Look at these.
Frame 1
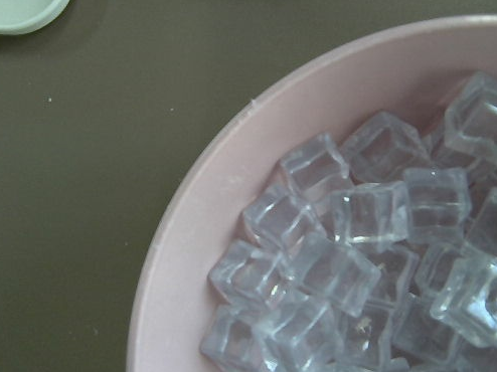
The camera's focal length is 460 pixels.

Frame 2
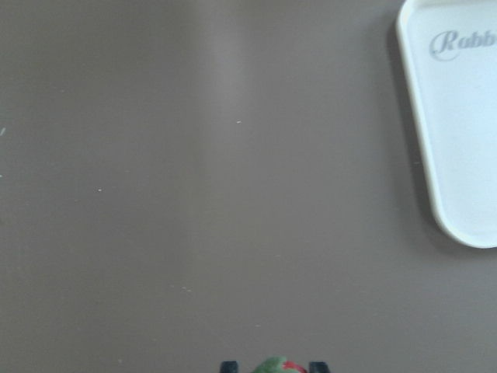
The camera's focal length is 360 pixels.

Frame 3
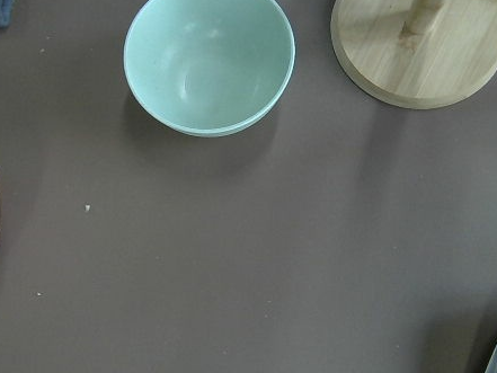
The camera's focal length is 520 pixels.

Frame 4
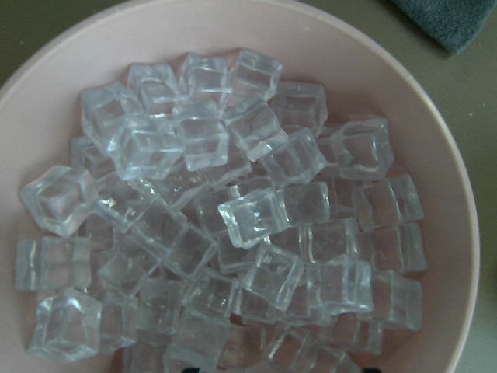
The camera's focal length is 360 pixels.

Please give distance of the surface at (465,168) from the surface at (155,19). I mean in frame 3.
0.284 m.
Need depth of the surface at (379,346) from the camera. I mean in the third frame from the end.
0.262 m.
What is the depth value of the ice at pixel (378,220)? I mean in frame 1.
0.168 m.
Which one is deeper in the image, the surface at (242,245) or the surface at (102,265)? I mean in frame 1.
The surface at (102,265).
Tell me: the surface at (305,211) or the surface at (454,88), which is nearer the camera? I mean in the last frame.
The surface at (305,211).
